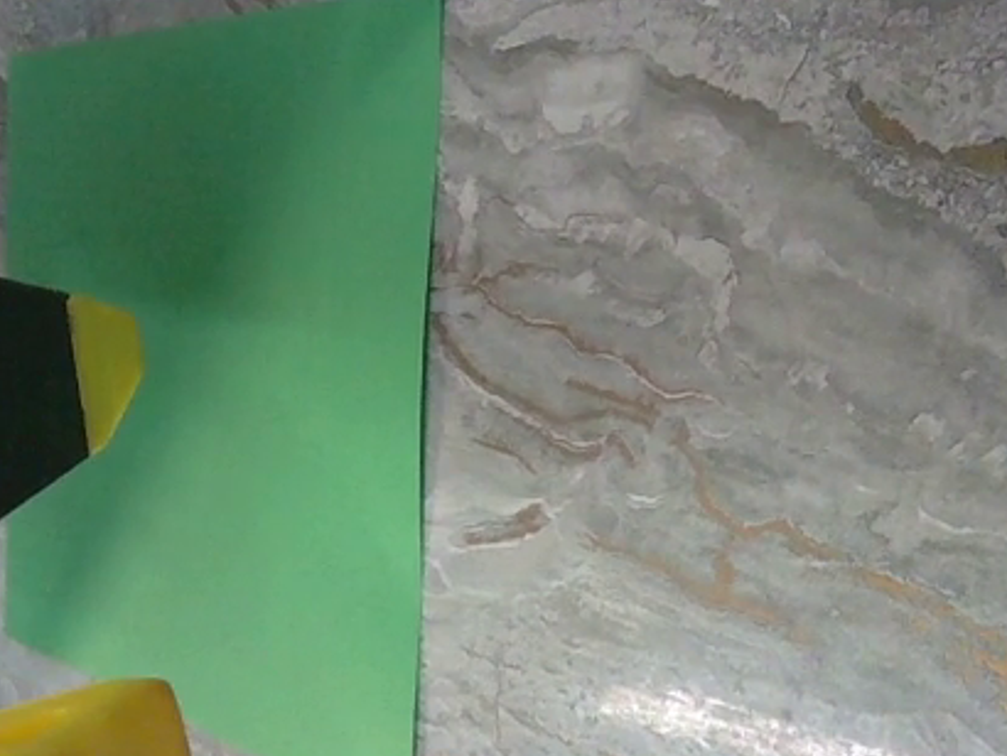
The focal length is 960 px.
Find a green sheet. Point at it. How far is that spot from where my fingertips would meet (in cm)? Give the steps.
Where the fingertips would meet: pixel (660, 720), depth ≈ 9.3 cm
Green sheet: pixel (222, 177), depth ≈ 25.6 cm
Ahead = object depth - fingertip depth = 25.6 - 9.3 = 16.3 cm
Right of the fingertips ≈ -11.5 cm
Down from the fingertips ≈ -8.3 cm
Straight-line distance = √(ahead² + right² + down²) = √(16.3² + (-11.5)² + (-8.3)²) = 21.6 cm
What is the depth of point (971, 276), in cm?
15.4
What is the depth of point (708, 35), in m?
0.177
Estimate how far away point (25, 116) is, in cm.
31.0
